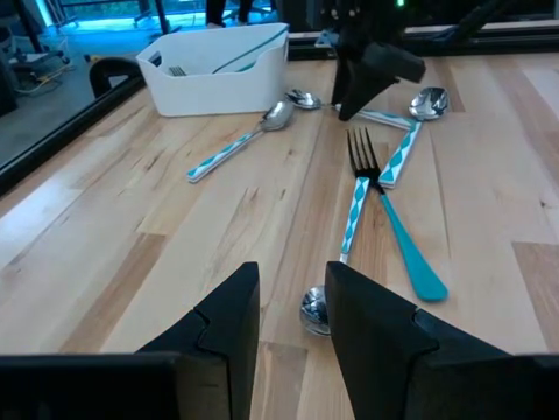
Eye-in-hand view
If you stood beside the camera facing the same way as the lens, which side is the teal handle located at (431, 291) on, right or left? right
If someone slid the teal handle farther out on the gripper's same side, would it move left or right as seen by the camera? right
